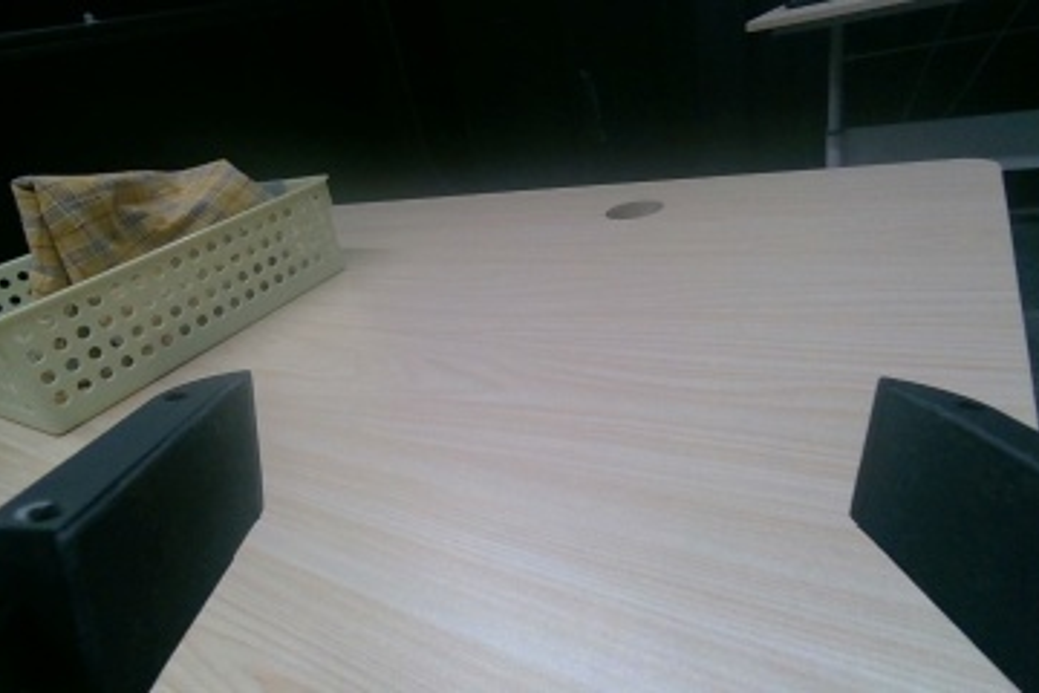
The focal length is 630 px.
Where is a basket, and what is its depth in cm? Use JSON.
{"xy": [128, 316], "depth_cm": 42.4}
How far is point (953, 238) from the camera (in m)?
0.358
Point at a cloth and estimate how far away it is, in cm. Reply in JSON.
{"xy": [128, 209], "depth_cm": 46.9}
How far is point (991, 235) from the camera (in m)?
0.350
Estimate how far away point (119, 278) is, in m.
0.413
